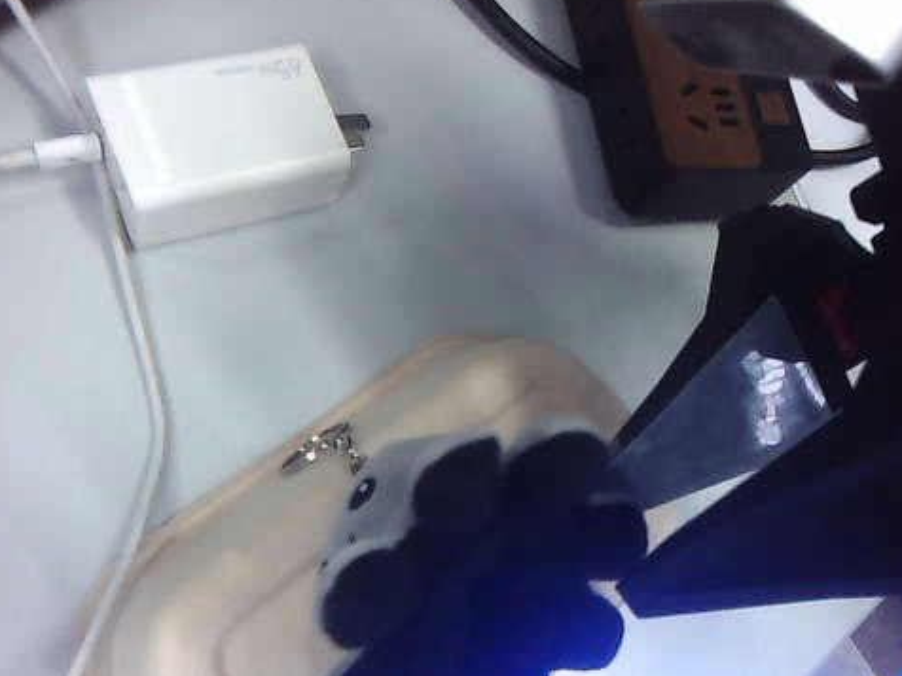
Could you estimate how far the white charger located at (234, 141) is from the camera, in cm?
Approximately 25.5 centimetres.
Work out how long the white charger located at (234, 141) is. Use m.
Approximately 0.068 metres.
